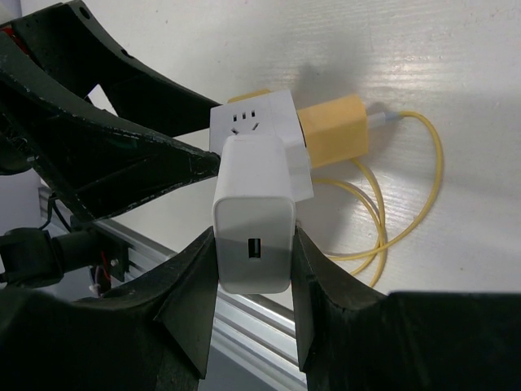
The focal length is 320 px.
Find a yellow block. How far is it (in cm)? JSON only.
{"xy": [334, 125], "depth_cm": 21.1}
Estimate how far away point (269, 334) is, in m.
0.336
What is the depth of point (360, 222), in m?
0.255
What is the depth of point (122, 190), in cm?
18.5
